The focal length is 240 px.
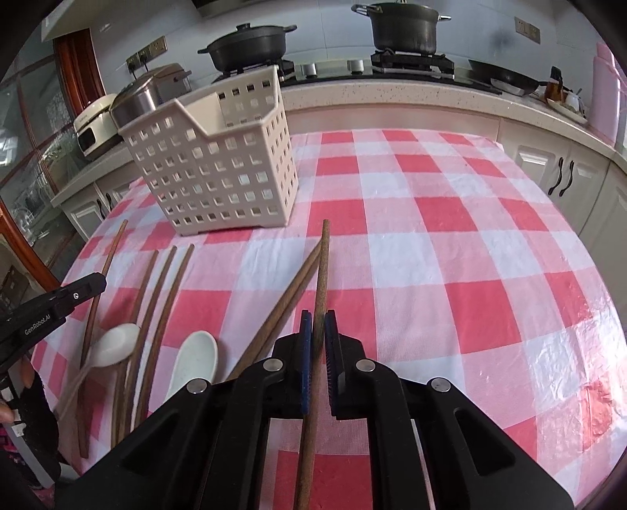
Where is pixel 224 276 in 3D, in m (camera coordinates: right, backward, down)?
(-0.081, -0.206, 0.015)

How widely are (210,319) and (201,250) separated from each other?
0.09 m

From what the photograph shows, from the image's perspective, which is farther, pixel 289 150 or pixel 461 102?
pixel 461 102

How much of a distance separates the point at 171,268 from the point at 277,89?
21.0 centimetres

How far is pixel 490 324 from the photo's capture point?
13.7 centimetres

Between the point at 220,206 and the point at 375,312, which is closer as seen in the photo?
the point at 375,312

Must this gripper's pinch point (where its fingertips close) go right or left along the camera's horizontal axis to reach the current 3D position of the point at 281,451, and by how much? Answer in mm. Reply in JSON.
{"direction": "left", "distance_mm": 21}

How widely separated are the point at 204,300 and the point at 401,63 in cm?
68.3

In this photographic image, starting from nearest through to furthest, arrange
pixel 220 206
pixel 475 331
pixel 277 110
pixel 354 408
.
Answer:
pixel 354 408, pixel 475 331, pixel 277 110, pixel 220 206

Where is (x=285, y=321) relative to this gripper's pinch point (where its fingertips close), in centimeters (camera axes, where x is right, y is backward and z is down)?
(-2.2, -3.8, 0.8)

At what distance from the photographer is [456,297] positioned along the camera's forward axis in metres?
0.16

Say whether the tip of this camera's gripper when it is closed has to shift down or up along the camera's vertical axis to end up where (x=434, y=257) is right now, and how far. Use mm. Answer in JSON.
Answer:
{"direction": "up", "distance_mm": 38}

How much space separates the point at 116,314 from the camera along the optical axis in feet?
0.63

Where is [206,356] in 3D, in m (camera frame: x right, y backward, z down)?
(-0.071, -0.138, 0.063)

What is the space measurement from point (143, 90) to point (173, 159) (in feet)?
2.30

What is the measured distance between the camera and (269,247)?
0.728 feet

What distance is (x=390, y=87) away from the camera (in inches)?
13.10

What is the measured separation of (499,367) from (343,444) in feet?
0.37

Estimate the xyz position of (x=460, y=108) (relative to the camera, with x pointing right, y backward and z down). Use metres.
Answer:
(0.283, -0.339, -0.294)

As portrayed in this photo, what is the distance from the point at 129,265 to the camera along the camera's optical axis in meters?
0.24

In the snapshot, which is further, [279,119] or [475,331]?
[279,119]

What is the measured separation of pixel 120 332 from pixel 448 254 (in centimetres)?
29.3

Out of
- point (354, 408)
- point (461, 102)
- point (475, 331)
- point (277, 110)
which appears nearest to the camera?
point (354, 408)

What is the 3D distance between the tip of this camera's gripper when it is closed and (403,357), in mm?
61

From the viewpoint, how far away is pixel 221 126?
218 mm

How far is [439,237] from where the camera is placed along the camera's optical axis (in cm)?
20.0

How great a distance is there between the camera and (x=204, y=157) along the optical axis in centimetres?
18.0
